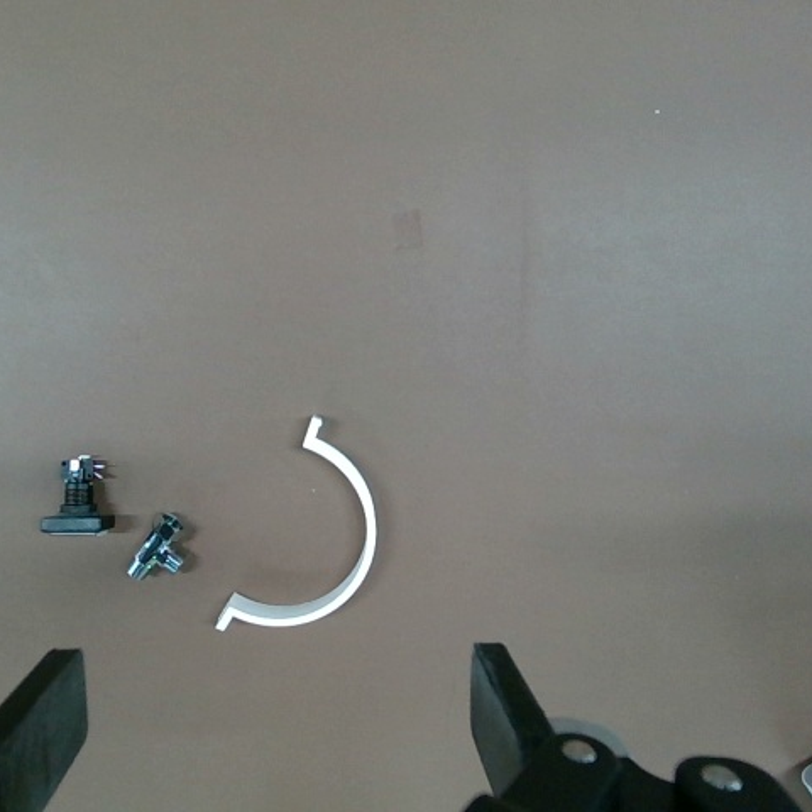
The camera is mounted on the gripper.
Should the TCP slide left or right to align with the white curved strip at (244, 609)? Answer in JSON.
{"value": "left"}
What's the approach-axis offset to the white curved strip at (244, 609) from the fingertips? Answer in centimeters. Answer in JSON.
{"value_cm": 36.6}
